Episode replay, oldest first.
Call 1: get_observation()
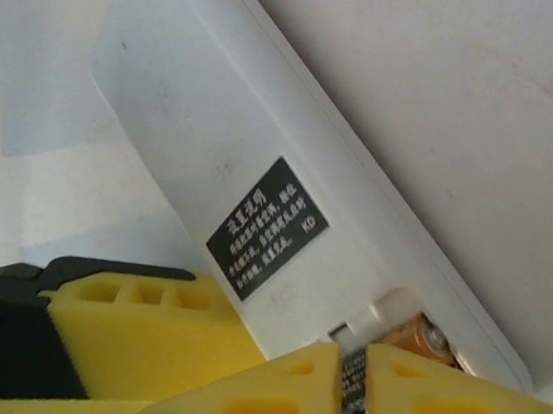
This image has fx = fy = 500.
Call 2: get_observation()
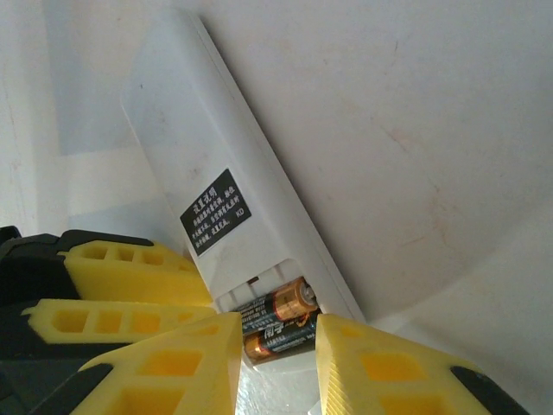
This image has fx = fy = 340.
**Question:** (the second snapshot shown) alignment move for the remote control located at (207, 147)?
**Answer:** Left 0.024 m and up 0.039 m.

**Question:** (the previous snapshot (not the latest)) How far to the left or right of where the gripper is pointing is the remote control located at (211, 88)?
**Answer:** Left 0.032 m.

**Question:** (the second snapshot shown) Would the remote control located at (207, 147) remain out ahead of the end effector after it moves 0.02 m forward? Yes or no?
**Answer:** Yes.

